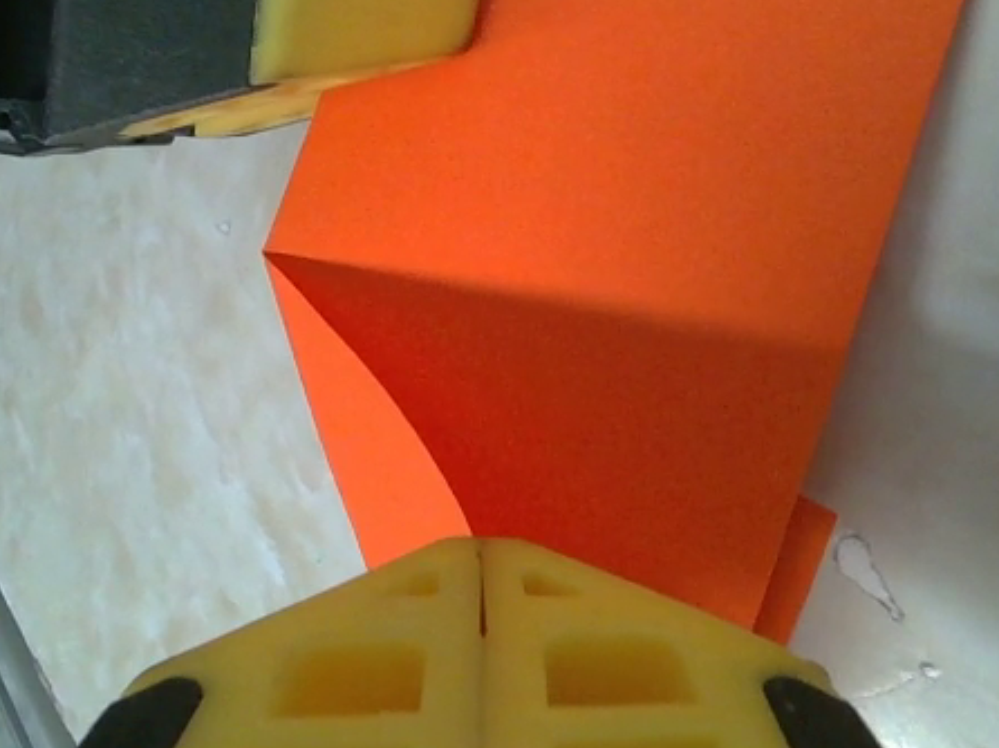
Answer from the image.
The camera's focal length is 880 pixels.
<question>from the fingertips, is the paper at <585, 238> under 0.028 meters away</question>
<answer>no</answer>
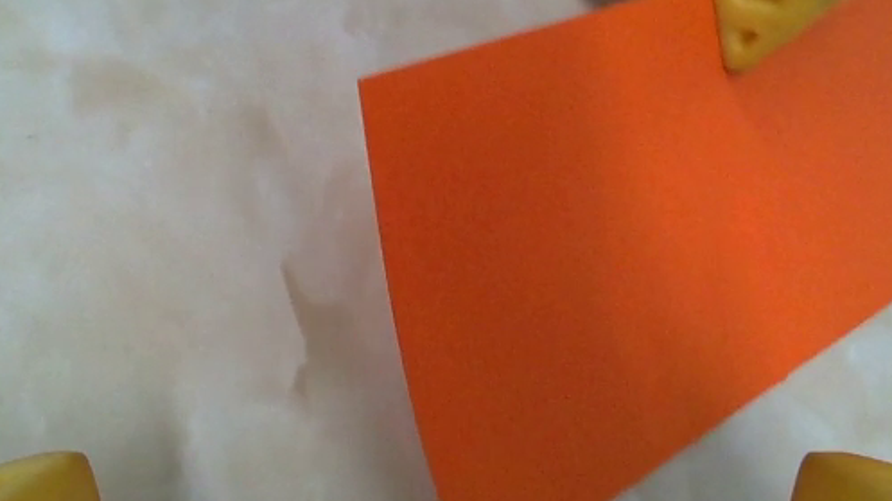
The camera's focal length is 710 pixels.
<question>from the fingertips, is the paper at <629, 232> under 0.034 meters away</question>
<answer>no</answer>
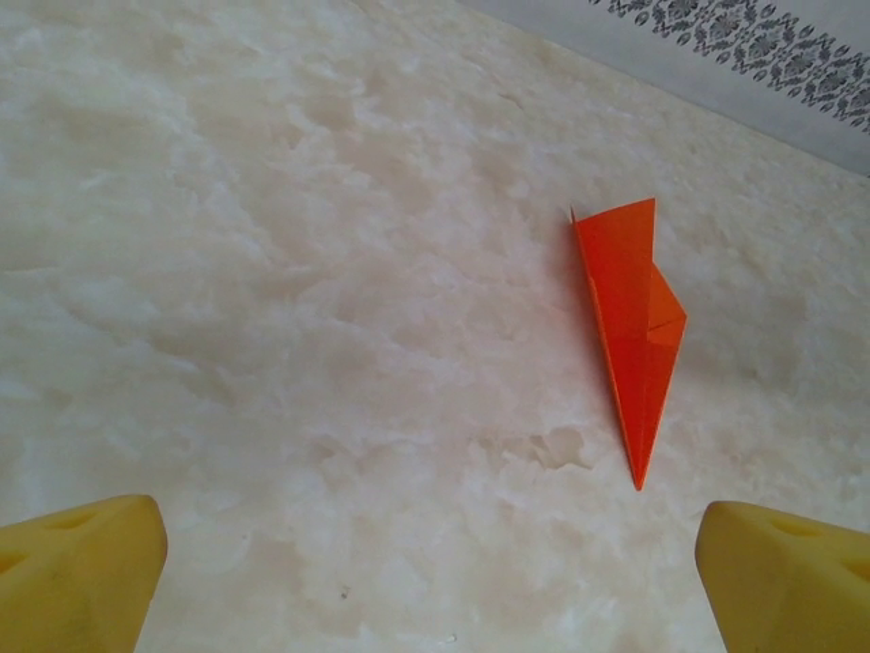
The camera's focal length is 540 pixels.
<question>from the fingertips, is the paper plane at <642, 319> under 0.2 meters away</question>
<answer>no</answer>
